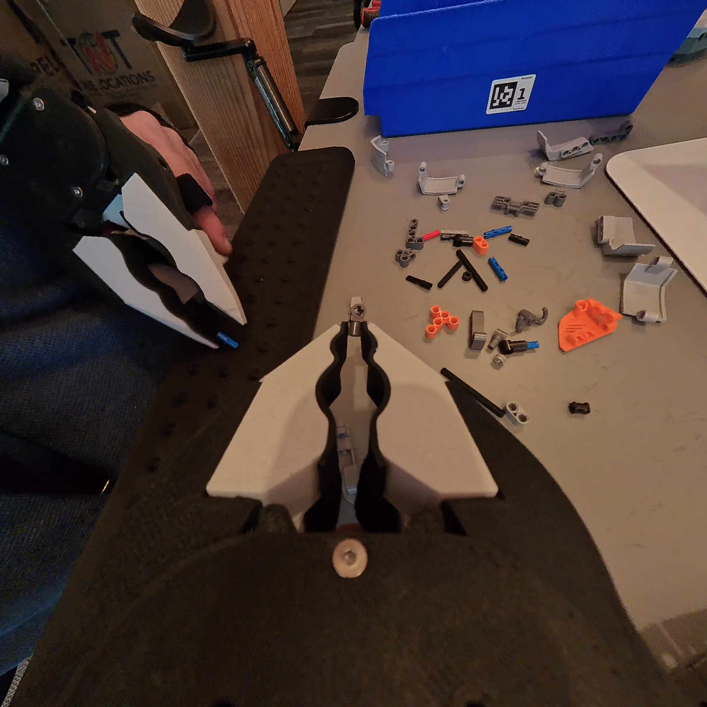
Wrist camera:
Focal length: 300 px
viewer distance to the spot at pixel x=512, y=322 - 21.8 cm
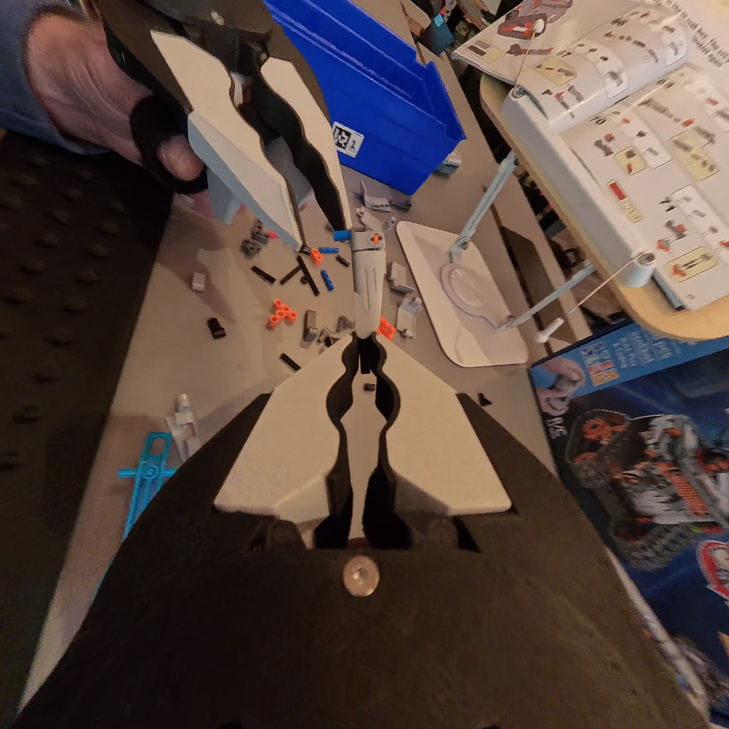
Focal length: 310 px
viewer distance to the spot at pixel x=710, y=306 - 23.6 cm
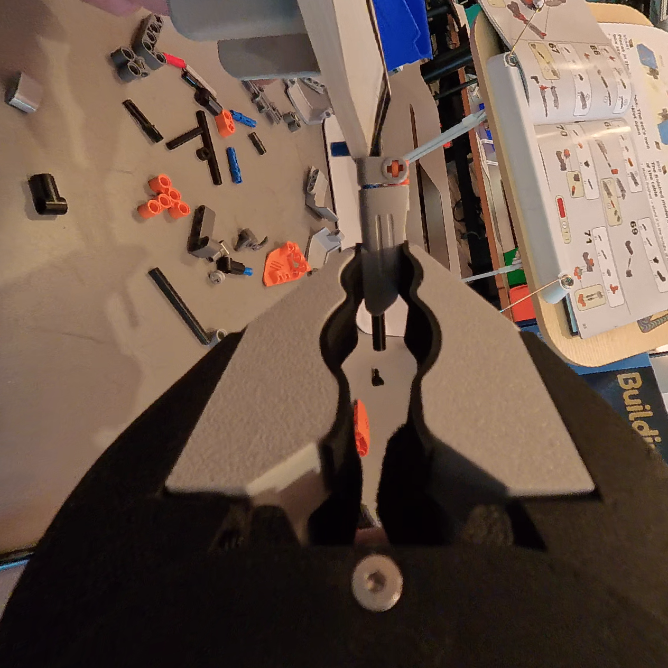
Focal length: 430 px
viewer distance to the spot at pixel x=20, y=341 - 17.2 cm
